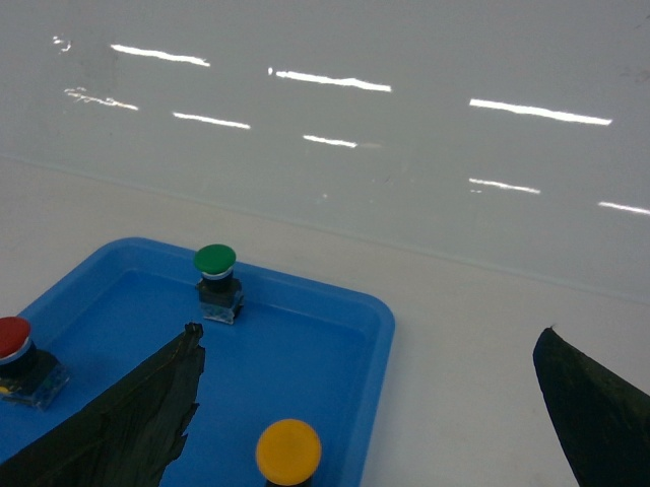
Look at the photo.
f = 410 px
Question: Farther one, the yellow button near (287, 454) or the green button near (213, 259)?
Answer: The green button

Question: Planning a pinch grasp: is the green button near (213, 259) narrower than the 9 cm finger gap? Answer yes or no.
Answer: Yes

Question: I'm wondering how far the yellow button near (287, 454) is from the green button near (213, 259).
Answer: 0.188 m

